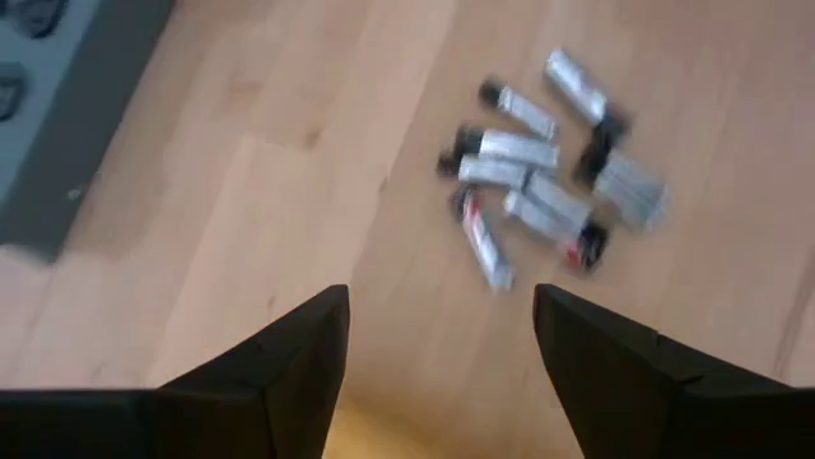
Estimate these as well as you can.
**Question:** What side-to-side motion aligns the claw with the silver battery at (569, 77) in cm? Roughly is fine.
**Answer:** right 6

**Question:** How much should the end effector move right or left, up or down, and forward or back to get to the small silvery battery at (497, 144) in cm? Roughly is fine.
**Answer:** right 3, up 3, forward 10

**Question:** Give the along-axis distance from the fingertip plane to the silver battery at (569, 77). Give it in cm. Roughly is fine. Digits only.
**Answer:** 11

